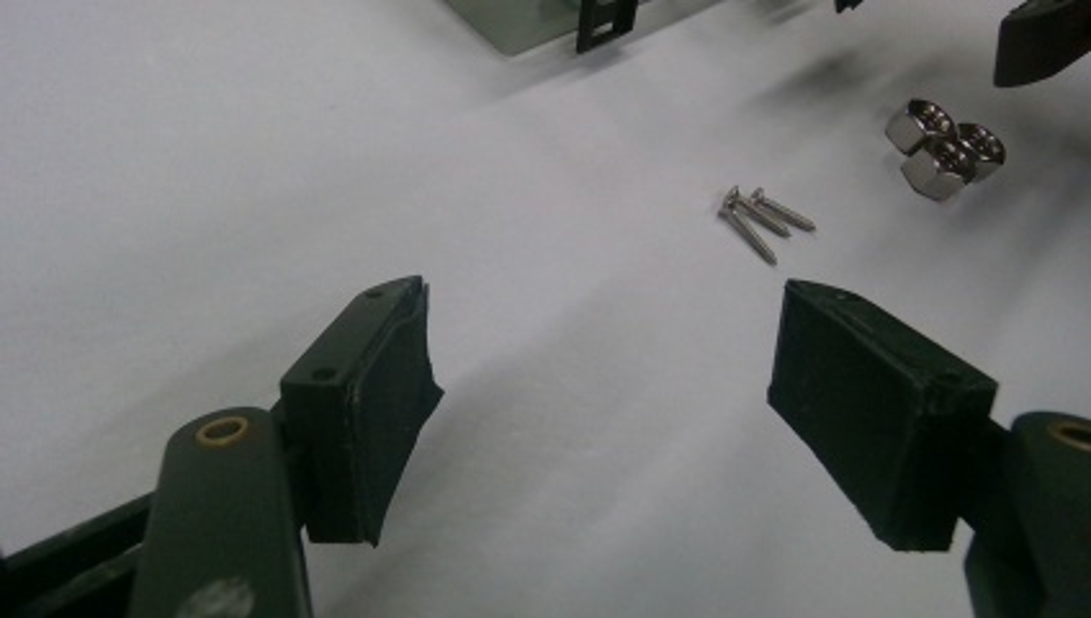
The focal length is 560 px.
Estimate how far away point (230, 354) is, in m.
0.123
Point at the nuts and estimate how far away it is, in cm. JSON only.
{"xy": [945, 148], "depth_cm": 20.9}
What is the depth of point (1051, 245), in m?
0.215
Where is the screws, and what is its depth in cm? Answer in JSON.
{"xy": [760, 220], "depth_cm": 18.2}
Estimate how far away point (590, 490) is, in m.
0.128
